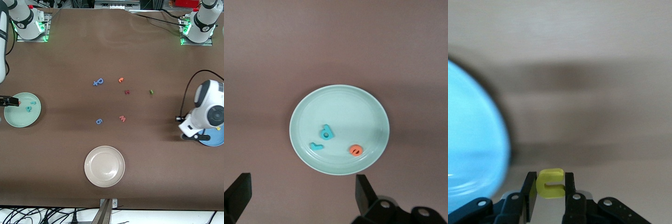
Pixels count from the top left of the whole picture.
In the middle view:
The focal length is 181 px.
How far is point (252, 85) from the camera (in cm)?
37.3
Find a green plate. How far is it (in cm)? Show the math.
Location: (339, 129)
Edge pixels: (289, 129), (389, 129)
Size in pixels = 389 − 289 = 100 px
Physical size ≈ 19.8 cm
Distance from the camera = focal length × physical size ÷ size in pixels = 181 × 19.8 ÷ 100 = 35.8 cm
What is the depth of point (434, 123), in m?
0.361
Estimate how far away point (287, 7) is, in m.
0.320
